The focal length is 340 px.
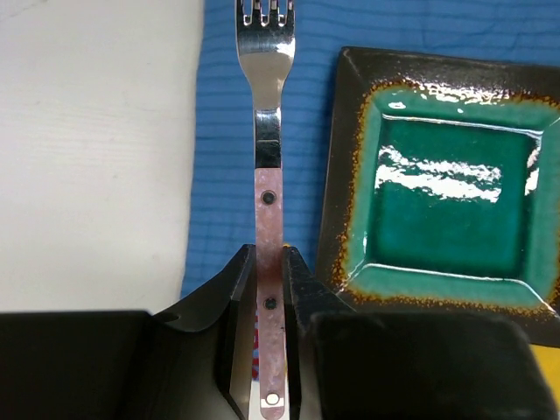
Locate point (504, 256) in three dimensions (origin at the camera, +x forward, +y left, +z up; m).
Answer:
(0.260, -0.170, -0.032)

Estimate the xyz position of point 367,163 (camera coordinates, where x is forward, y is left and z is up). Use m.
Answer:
(0.263, -0.066, 0.040)

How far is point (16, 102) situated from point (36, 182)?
0.237 feet

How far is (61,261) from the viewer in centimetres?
28.8

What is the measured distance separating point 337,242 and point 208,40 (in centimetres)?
18.9

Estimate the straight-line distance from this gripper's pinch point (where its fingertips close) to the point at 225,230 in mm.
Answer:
132

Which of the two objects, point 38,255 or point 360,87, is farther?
point 38,255

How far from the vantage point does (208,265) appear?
0.276 metres

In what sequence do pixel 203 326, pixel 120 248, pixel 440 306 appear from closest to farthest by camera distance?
pixel 203 326
pixel 440 306
pixel 120 248

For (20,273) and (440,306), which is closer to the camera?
(440,306)

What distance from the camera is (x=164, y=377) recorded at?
0.141ft

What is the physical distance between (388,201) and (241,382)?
8.14 inches

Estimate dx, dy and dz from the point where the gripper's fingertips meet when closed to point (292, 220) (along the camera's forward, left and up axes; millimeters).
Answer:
(126, -14, 11)

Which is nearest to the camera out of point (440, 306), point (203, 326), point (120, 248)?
point (203, 326)

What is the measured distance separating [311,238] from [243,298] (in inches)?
7.26

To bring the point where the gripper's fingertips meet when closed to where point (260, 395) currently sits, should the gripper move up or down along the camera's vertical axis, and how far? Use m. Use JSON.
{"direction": "down", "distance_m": 0.064}

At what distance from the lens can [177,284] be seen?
11.10 inches

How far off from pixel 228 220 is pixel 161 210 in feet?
0.194

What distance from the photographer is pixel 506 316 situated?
9.98 inches

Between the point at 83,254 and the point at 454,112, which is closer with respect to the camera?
the point at 454,112

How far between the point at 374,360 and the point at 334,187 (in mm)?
232

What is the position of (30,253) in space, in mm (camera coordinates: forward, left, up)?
(290, 216, -33)

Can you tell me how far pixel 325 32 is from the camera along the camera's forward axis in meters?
0.263

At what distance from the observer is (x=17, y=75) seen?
295mm

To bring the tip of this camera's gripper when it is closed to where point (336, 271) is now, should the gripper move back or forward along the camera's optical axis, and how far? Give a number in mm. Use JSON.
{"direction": "forward", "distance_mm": 108}

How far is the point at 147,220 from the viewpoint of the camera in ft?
0.935

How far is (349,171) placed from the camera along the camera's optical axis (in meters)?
0.261
